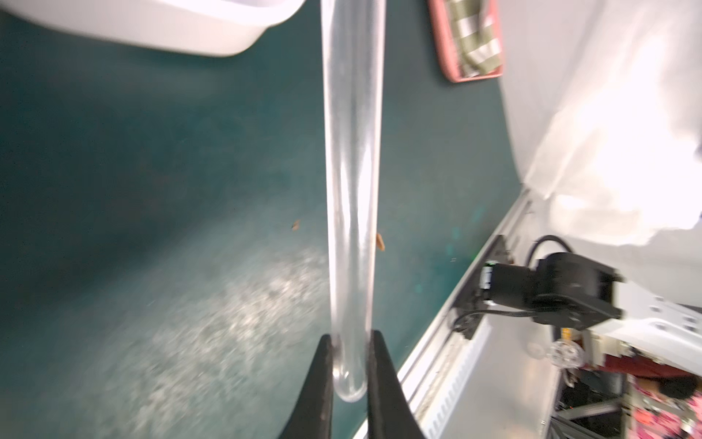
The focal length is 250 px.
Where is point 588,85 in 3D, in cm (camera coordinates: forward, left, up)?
(45.5, -44.7, 21.9)

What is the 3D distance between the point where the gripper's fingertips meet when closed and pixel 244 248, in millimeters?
116

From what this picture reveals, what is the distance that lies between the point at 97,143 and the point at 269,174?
9.6cm

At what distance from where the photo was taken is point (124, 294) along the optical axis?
138 mm

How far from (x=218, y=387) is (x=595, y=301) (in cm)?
40.7

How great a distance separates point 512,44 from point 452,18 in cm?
23.3

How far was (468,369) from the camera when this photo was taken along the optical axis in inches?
15.01

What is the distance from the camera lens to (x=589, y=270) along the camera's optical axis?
313 mm

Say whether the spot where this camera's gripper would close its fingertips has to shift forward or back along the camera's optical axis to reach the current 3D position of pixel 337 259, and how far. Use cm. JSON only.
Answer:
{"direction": "back", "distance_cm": 1.9}

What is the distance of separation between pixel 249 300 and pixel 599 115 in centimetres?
65.7

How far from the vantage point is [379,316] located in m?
0.27

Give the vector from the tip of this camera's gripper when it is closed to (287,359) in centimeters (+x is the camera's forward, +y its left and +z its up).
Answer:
(10.4, 4.8, -6.1)

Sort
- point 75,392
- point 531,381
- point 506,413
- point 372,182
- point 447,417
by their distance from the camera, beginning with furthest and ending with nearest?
point 531,381
point 506,413
point 447,417
point 75,392
point 372,182

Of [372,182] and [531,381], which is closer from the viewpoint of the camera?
[372,182]

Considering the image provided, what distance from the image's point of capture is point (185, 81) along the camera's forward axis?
159 millimetres

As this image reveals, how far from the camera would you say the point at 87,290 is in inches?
5.10

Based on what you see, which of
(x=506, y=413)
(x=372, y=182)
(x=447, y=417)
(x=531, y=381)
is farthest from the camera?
(x=531, y=381)

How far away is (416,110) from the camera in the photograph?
1.039ft

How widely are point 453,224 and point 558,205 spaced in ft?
1.29

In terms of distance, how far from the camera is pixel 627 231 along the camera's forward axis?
1.671ft

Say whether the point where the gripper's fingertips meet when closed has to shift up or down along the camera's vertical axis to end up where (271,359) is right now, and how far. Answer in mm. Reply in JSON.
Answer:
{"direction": "down", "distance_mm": 56}

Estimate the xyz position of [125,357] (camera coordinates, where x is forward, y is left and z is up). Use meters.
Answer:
(0.138, 0.125, -0.077)

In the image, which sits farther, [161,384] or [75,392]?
[161,384]

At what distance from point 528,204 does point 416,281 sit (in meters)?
0.47

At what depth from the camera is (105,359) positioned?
0.13 m

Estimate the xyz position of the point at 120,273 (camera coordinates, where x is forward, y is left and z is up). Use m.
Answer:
(0.138, 0.127, -0.032)

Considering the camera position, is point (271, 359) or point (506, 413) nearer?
point (271, 359)
